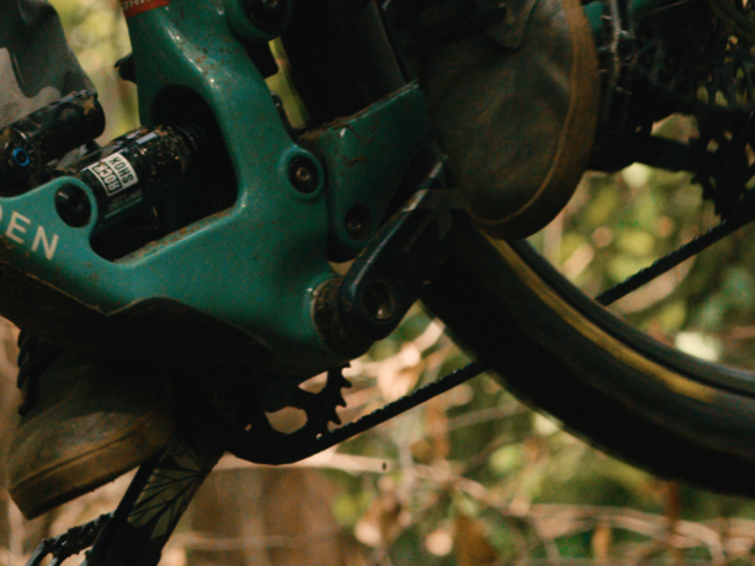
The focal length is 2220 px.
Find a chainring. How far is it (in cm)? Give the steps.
Location: (261, 425)
Opposite edges: (216, 434), (345, 403)
Size in pixels = √((345 - 216)² + (434 - 403)²) = 133 px
Real size ≈ 9.5 cm
Depth = focal length × real size / size in pixels = 2220 × 9.5 / 133 = 158.6 cm
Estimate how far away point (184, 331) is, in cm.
152.3
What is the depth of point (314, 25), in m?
1.68
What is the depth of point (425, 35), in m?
1.58
